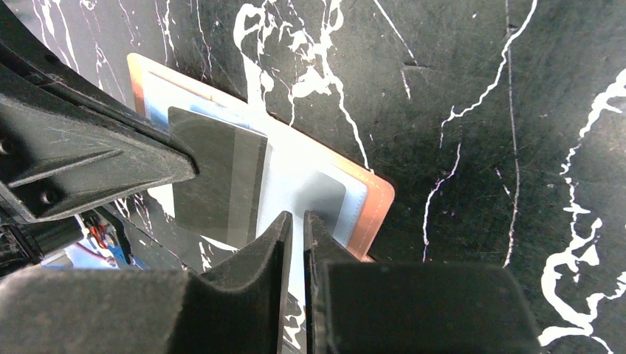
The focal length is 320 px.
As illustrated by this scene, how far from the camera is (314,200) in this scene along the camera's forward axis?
148mm

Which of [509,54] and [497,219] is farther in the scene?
[497,219]

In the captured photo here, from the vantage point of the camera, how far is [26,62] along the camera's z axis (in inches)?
5.51

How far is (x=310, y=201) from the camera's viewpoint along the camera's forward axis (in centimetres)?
15.0

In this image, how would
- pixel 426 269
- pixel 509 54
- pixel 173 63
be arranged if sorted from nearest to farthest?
1. pixel 426 269
2. pixel 509 54
3. pixel 173 63

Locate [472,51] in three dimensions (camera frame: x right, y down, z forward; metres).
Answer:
(0.045, -0.037, 0.091)

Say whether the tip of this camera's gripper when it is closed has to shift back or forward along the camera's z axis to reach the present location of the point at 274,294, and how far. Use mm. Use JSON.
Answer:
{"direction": "back", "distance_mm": 56}

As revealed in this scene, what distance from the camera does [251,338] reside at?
0.203ft

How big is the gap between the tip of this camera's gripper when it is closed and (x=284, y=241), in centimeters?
2.9

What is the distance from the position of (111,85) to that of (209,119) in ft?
0.399

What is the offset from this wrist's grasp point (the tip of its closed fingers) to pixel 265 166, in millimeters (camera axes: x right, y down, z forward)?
(-15, -24, 6)

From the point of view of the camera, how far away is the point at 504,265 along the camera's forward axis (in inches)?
4.41

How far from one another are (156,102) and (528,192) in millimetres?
186

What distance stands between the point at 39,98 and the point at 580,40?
19.0 cm

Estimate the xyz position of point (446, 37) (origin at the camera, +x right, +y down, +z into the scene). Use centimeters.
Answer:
(3.9, -4.2, 9.3)

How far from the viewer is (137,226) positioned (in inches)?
12.75

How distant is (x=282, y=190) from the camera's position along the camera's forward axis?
0.516 feet

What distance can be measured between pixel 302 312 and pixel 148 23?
19.2 cm

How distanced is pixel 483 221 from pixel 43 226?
1.502ft

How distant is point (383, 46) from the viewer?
0.105 metres

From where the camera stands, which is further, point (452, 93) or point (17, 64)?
point (17, 64)

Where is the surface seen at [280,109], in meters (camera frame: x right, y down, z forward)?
(-0.015, -0.032, 0.143)

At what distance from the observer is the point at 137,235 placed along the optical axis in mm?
345

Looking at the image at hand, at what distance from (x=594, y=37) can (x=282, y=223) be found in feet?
0.348

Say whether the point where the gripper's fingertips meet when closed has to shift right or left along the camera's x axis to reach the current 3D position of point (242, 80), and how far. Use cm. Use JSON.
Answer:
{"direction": "left", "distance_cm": 2.5}

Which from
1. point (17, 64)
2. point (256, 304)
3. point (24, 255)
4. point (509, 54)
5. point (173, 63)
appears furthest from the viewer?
point (24, 255)

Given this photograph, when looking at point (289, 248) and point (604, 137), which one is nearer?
point (604, 137)
